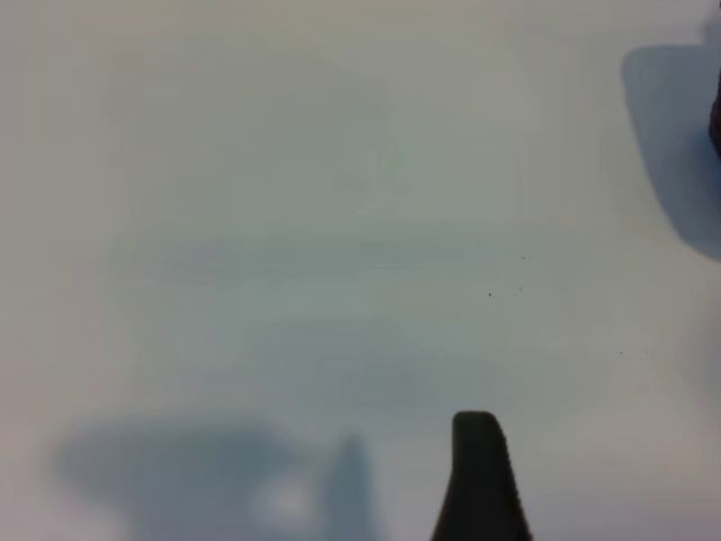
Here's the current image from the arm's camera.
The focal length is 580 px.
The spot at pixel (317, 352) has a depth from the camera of 32.5 centimetres.
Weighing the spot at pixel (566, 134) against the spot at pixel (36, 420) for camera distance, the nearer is the spot at pixel (36, 420).
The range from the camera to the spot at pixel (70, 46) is 41.2 centimetres.
